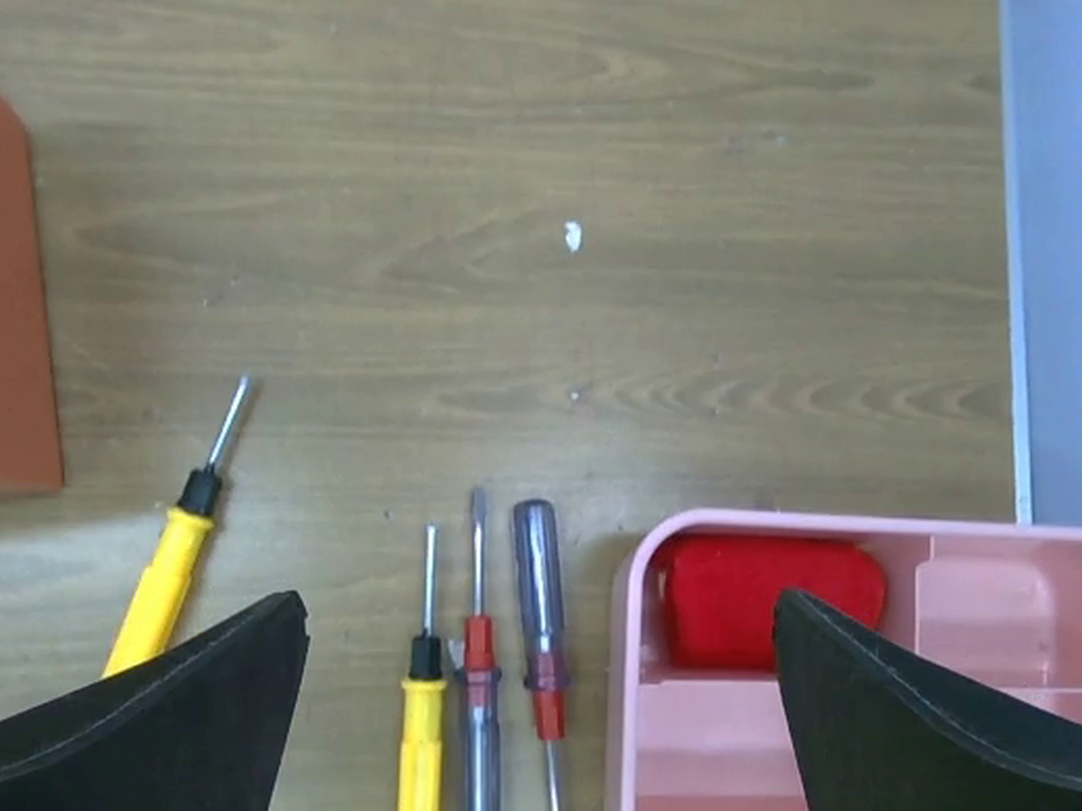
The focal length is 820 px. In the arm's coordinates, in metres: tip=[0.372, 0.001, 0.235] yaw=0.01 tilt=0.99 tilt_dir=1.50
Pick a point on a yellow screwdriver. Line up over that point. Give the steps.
Yellow screwdriver: pixel (417, 760)
Where the gripper would land: (496, 603)
Offset right in the image ≈ -0.033 m
Offset up in the image ≈ -0.064 m
Image right, in the arm's axes = (cos(yaw), sin(yaw)) = (cos(0.01), sin(0.01)) = (1.000, 0.010)
Image up, in the arm's axes = (-sin(yaw), cos(yaw)) = (-0.010, 1.000)
Move = offset right × image right + offset up × image up = -0.033 × (1.000, 0.010) + (-0.064) × (-0.010, 1.000) = (-0.032, -0.064) m
Goal = tip + move = (0.372, 0.001) + (-0.032, -0.064) = (0.340, -0.063) m
Length of the move = √((-0.032)² + (-0.064)²) = 0.072 m
Lined up before moving (within 0.02 m)? 0.072 ≥ 0.02, so no
